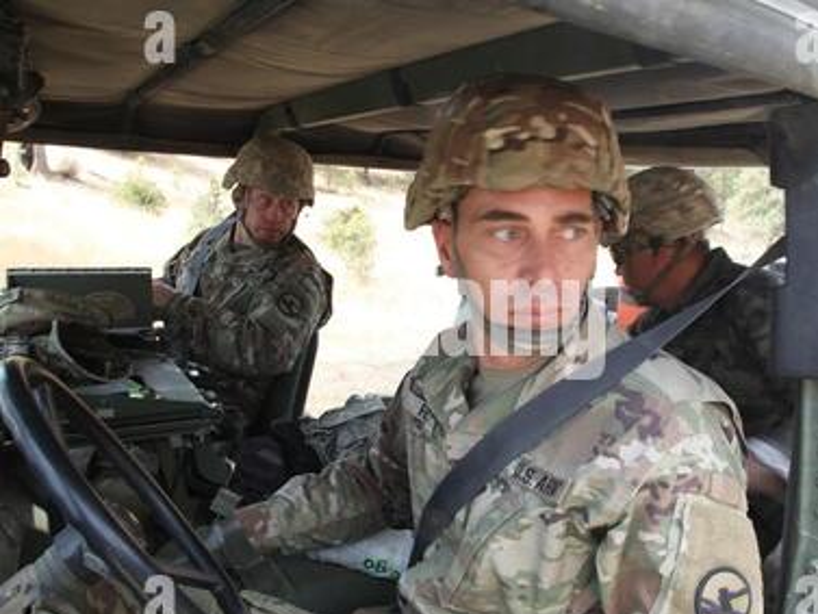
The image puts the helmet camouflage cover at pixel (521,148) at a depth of 1.7 m.
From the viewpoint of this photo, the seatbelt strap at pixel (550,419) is 1.7 m away.
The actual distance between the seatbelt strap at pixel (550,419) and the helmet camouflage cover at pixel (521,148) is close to 0.3 m.
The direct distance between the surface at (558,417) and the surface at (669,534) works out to 0.2 m.
